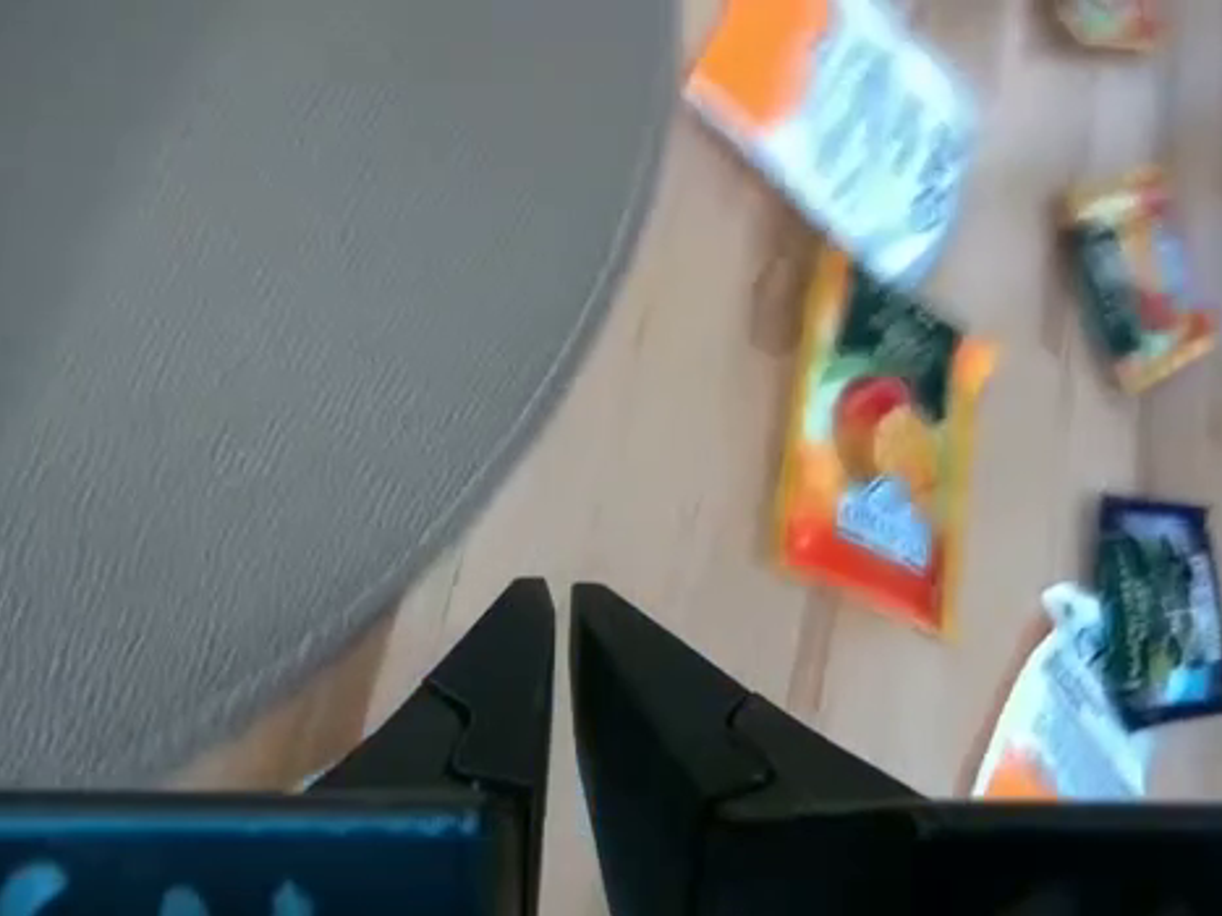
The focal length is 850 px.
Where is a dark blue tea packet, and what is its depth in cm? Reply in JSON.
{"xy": [1163, 655], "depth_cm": 24.1}
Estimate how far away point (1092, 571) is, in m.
0.233
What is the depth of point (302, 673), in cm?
11.9
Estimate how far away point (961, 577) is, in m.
0.202
